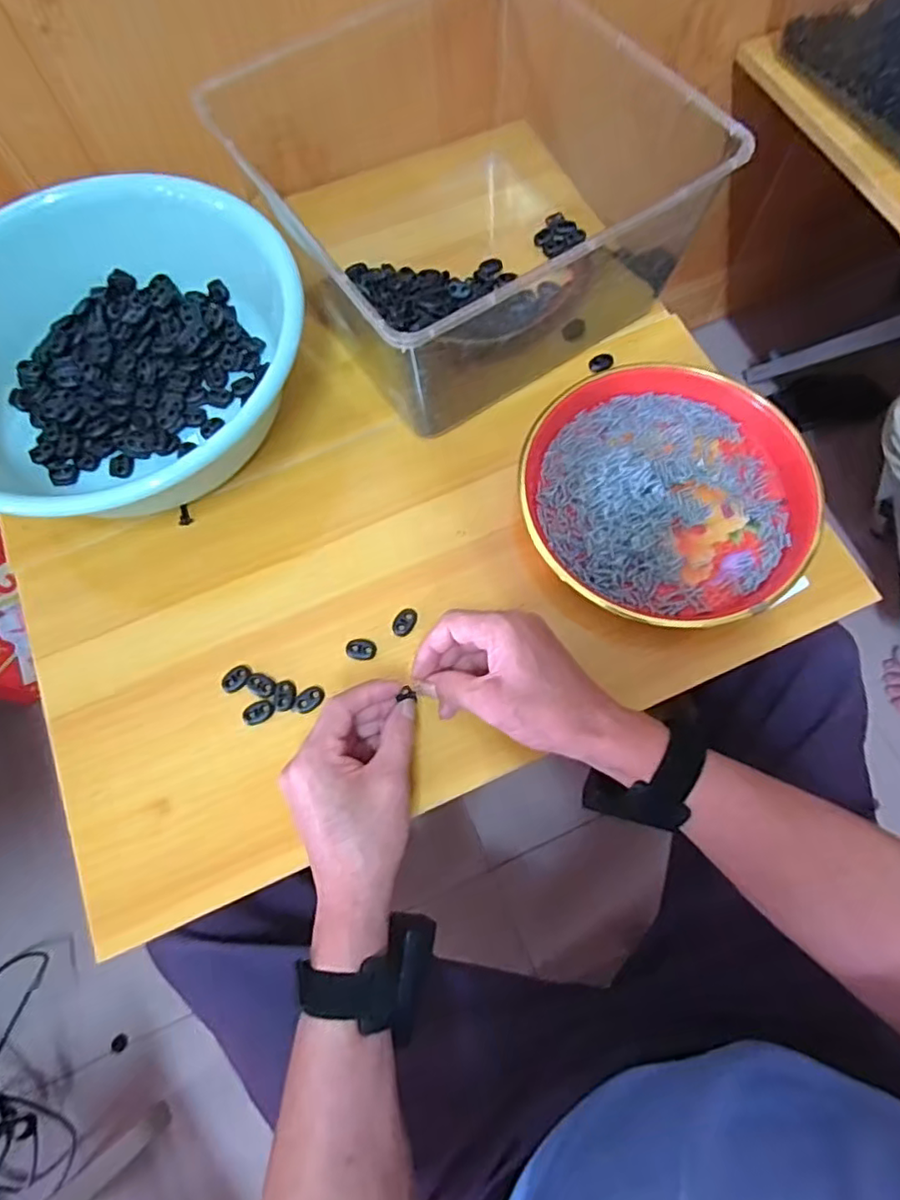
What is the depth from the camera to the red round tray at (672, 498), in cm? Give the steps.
Edge pixels: (520, 496), (824, 496)
Real span across the line of sight ≈ 23.5 cm
Span in the image = 824 − 520 = 304 px
Focal length ≈ 620 px
Depth = focal length × real span ÷ span in the image = 620 × 23.5 ÷ 304 = 47.9 cm
